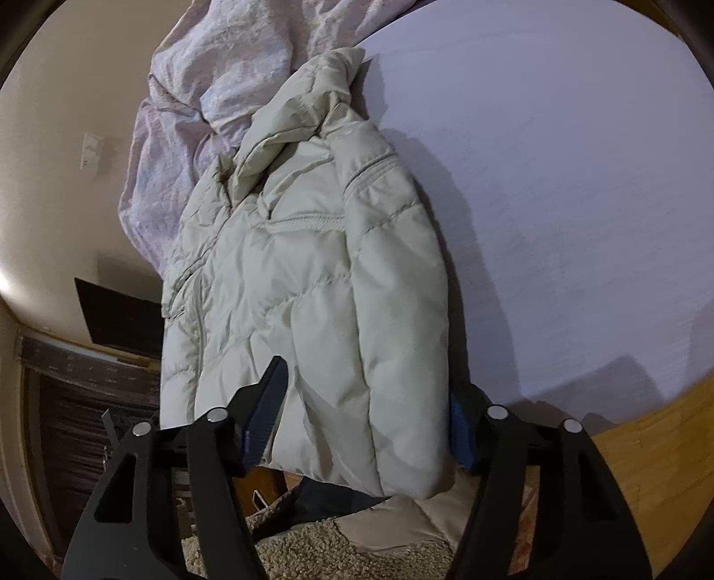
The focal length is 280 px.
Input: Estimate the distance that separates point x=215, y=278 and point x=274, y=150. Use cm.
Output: Roughly 15.5cm
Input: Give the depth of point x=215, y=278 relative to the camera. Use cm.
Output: Roughly 28.2cm
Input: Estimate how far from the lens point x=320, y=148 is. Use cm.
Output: Roughly 18.2cm
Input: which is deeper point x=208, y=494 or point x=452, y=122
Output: Point x=452, y=122
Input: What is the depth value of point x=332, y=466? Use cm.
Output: Roughly 10.3cm
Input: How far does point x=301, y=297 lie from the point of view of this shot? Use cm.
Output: Roughly 13.1cm
